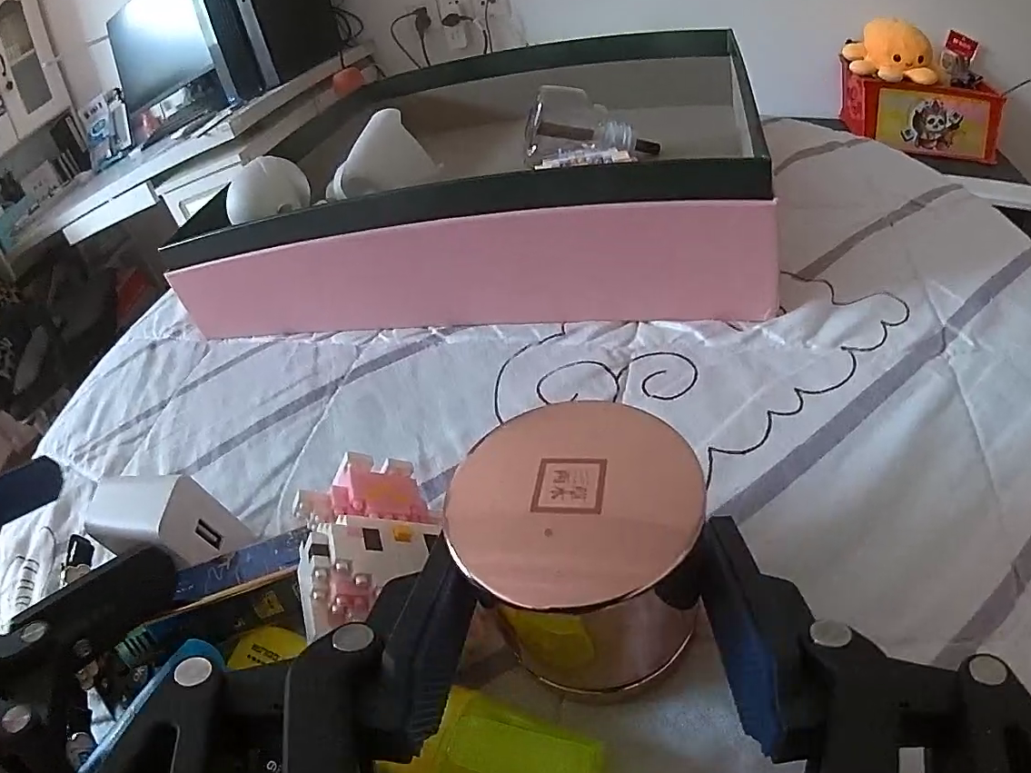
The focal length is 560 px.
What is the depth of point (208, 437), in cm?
18.9
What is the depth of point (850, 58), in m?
0.861
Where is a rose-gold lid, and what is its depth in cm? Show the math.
Pixel: (575, 504)
Endpoints: (445, 505), (704, 505)
Apparent span = 704 − 445 = 259 px
True span ≈ 4.4 cm
Depth = focal length × true span / apparent span = 560 × 4.4 / 259 = 9.5 cm
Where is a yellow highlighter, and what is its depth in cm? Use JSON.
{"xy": [489, 754], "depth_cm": 9.0}
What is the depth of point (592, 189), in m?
0.161
